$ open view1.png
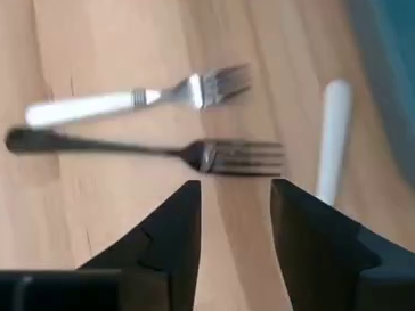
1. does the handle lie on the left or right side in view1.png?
Left.
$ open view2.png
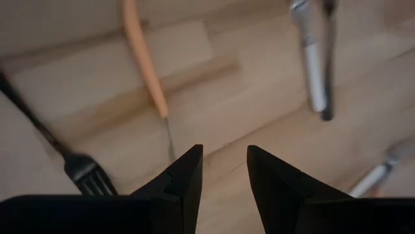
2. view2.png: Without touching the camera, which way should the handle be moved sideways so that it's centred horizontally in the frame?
Left.
